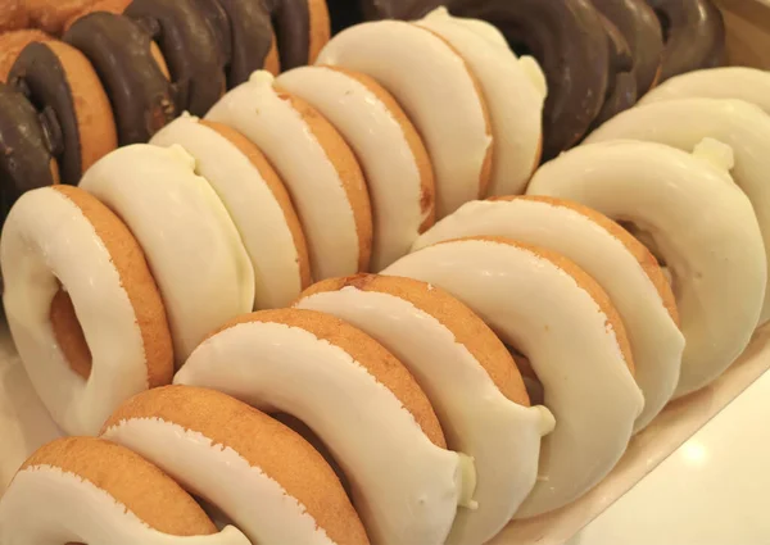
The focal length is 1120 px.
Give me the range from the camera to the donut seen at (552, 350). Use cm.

approximately 41.0 centimetres

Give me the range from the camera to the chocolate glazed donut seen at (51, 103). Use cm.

approximately 50.1 centimetres

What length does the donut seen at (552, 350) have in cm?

approximately 9.7 centimetres

